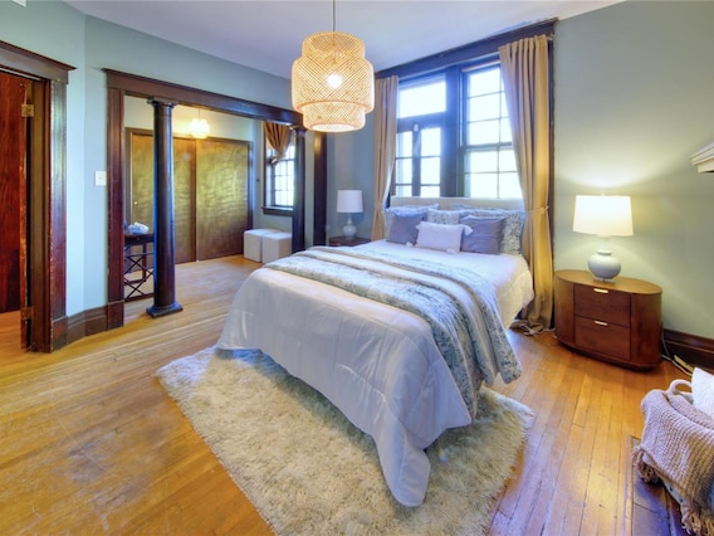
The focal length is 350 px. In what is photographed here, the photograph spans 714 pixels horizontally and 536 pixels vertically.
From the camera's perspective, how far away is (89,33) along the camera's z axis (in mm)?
3011

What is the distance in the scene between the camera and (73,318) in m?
3.00

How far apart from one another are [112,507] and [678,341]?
374cm

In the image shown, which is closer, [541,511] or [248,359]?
[541,511]

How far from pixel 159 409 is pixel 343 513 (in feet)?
4.26

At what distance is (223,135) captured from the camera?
6.62m

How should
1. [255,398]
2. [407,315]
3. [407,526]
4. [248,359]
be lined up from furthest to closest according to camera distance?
1. [248,359]
2. [255,398]
3. [407,315]
4. [407,526]

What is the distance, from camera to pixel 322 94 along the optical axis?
226 centimetres

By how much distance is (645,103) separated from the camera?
275cm

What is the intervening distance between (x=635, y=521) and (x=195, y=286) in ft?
15.7

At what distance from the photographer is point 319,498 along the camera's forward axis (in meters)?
1.44

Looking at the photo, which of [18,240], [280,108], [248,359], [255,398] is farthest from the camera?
[280,108]

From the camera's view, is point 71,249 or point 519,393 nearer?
point 519,393

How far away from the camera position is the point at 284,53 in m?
3.88

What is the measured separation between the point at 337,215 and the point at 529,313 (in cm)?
295

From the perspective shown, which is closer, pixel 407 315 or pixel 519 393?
pixel 407 315

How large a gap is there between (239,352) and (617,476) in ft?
7.86

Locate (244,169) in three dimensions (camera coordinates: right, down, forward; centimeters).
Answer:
(-224, -197, 700)

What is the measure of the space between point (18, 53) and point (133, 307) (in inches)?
95.8

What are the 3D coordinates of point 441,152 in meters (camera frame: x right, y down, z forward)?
(0.98, -1.33, 4.03)

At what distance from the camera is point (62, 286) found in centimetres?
289

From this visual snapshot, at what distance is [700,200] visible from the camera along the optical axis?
8.41 feet

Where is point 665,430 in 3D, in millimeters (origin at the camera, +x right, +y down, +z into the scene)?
(1246, 657, 1405)
